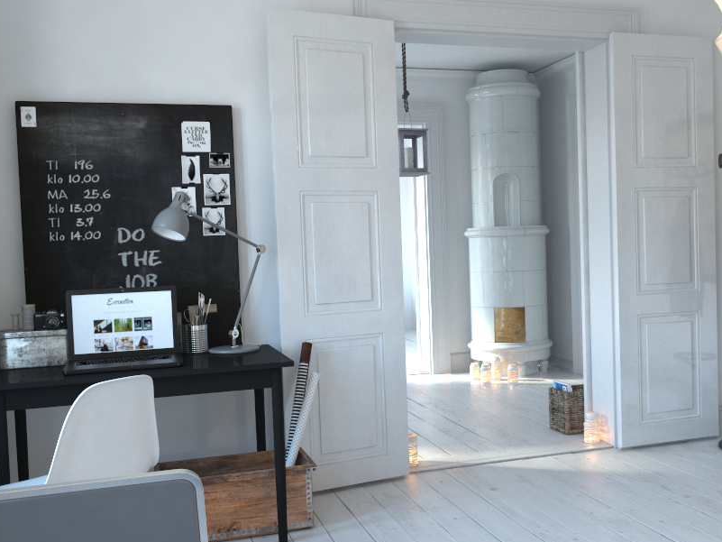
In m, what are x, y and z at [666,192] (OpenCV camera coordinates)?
(1.75, -0.45, 4.52)

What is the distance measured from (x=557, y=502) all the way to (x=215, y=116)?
95.2 inches

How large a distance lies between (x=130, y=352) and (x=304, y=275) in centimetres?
89

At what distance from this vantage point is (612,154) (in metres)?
4.44

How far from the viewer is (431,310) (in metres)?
7.40

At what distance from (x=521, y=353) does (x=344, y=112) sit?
372cm

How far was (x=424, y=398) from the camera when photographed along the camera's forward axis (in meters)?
6.27

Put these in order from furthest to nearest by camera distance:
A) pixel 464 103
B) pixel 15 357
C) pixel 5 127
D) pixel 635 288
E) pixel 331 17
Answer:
pixel 464 103, pixel 635 288, pixel 331 17, pixel 5 127, pixel 15 357

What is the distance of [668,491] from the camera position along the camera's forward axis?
3723 mm

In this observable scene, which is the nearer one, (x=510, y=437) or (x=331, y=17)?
(x=331, y=17)

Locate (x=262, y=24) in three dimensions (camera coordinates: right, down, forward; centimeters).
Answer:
(-48, -121, 396)

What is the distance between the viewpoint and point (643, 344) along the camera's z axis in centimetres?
450

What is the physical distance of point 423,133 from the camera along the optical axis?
5.63 metres

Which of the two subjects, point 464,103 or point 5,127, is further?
point 464,103

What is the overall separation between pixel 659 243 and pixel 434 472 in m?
1.82

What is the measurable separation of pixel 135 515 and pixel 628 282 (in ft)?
11.6

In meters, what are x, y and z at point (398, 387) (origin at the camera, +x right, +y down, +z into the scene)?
(0.20, 0.60, 4.10)

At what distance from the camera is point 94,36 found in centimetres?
375

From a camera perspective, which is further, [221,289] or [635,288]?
[635,288]

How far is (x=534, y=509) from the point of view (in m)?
3.57

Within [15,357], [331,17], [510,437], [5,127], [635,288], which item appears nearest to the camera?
[15,357]

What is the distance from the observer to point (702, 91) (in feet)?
15.0

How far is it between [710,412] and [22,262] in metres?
3.81
